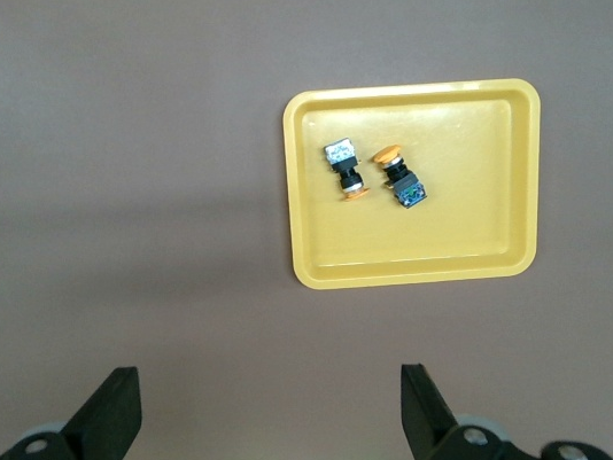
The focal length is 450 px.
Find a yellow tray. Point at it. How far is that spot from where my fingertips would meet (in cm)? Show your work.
Where the fingertips would meet: pixel (270, 373), depth ≈ 16.4 cm
Yellow tray: pixel (466, 135), depth ≈ 60.2 cm
Ahead = object depth - fingertip depth = 60.2 - 16.4 = 43.8 cm
Right of the fingertips ≈ 23.7 cm
Down from the fingertips ≈ -16.3 cm
Total distance = √(ahead² + right² + down²) = √(43.8² + 23.7² + (-16.3)²) = 52.4 cm
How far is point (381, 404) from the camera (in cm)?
66.9
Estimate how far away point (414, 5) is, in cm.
57.1
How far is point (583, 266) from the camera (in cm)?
63.7
